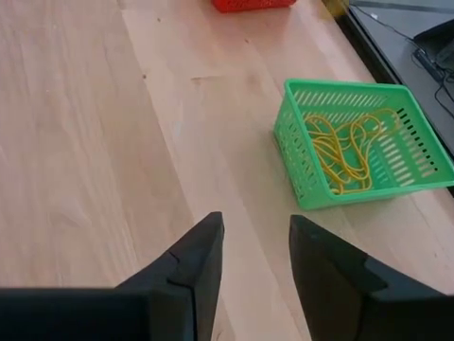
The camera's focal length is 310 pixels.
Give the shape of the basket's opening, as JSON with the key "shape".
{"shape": "rectangular"}

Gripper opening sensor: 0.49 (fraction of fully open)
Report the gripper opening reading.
0.49 of fully open

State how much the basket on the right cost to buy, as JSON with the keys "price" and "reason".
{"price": null, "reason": "The photo doesn't show what the basket cost, so I can't tell."}

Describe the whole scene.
A green plastic basket holding a tangled yellow cord sits on a light wood surface. Part of a red object shows at the top edge, and a grey surface with black cables is in the upper right corner. Two black gripper fingers reach in from the bottom.

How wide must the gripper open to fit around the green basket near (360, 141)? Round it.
15 centimetres.

